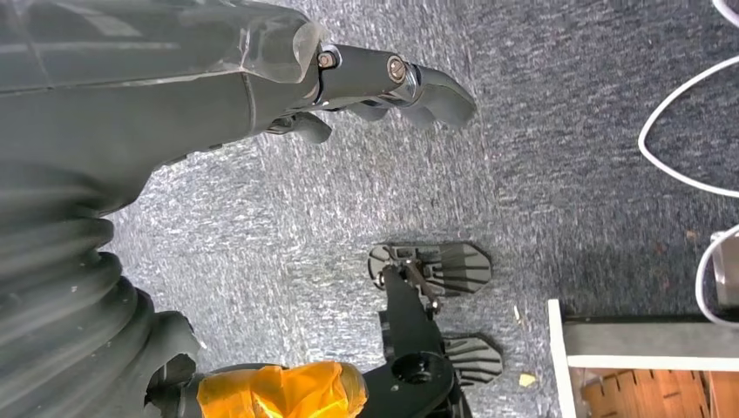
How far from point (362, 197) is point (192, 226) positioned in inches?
21.31

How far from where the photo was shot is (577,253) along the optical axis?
611 mm

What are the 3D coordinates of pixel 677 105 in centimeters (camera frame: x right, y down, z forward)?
(42.4, -14.8, 51.4)

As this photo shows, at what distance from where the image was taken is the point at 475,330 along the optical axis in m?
0.720

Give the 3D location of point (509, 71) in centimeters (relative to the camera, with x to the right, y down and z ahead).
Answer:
(22.1, -22.5, 59.9)

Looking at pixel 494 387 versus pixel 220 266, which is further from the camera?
pixel 220 266

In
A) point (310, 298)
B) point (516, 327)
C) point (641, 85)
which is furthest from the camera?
point (310, 298)

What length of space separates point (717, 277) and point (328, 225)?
65.9cm

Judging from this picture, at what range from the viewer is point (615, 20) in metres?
0.525

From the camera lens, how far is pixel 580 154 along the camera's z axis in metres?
0.579

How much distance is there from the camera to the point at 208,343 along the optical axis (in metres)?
1.111

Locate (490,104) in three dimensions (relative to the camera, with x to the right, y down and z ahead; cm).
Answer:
(19.7, -18.0, 62.2)

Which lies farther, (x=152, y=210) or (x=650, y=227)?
(x=152, y=210)

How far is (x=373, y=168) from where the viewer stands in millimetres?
743

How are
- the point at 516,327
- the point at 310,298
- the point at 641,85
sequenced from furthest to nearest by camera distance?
1. the point at 310,298
2. the point at 516,327
3. the point at 641,85

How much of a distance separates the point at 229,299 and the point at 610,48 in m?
0.999

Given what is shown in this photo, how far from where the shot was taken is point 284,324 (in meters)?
0.949

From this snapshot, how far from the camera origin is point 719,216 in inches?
20.44

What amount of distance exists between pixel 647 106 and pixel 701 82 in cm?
6.4

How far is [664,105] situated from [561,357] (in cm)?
38.0

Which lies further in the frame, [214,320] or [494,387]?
[214,320]

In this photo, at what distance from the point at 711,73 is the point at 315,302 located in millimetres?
807

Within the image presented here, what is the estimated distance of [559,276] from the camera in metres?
0.630
